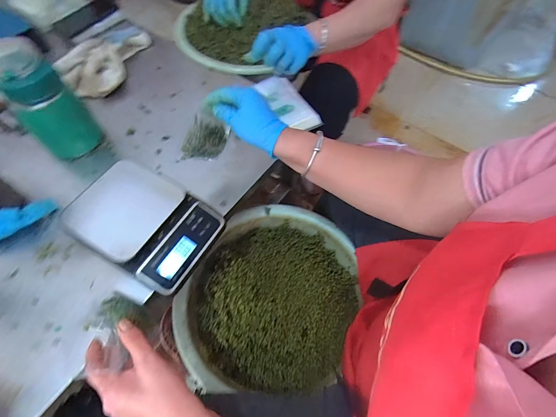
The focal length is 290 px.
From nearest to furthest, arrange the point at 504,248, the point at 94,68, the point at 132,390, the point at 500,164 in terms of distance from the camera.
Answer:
1. the point at 504,248
2. the point at 500,164
3. the point at 132,390
4. the point at 94,68

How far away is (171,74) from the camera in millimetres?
676

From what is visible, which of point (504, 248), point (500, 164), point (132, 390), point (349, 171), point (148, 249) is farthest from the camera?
point (148, 249)

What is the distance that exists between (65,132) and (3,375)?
0.386m

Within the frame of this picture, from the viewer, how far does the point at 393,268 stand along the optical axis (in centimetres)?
48.9

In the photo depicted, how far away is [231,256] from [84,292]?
25.0 cm

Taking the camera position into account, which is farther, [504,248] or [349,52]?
[349,52]

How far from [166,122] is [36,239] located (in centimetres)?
30.9

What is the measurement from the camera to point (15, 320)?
411 millimetres

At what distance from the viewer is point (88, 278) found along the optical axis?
0.444 metres

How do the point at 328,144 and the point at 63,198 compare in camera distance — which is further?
the point at 63,198

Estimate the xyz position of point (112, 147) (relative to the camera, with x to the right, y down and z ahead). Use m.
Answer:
(-0.329, -0.122, 0.569)

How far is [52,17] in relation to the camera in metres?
0.725

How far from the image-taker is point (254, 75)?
66.7 cm

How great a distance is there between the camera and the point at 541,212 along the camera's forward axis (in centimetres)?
20.7

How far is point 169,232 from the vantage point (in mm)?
440

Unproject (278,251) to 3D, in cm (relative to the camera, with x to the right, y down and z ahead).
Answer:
(0.2, 9.2, 61.7)

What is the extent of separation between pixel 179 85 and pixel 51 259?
43.0 centimetres

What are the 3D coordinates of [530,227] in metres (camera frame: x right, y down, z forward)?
(0.183, 0.014, 0.207)

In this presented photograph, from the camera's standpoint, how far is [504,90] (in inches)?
59.65

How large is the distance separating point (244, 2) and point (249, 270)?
58.6 cm

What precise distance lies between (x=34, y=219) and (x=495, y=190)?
0.628m

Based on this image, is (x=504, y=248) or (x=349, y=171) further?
(x=349, y=171)
